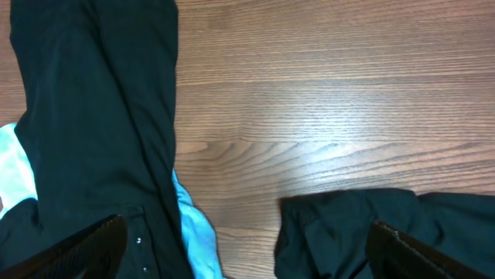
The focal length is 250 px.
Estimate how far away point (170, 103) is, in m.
0.378
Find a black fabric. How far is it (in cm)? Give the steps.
Location: (95, 46)
Edges: (18, 139), (173, 139)
Apparent size = 173 − 18 = 155 px
Actual size ≈ 22.6 cm
Depth = focal length × actual size ÷ apparent size = 250 × 22.6 ÷ 155 = 36.5 cm
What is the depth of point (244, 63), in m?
0.375
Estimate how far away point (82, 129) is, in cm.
36.4
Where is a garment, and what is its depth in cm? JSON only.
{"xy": [18, 190], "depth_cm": 36.9}
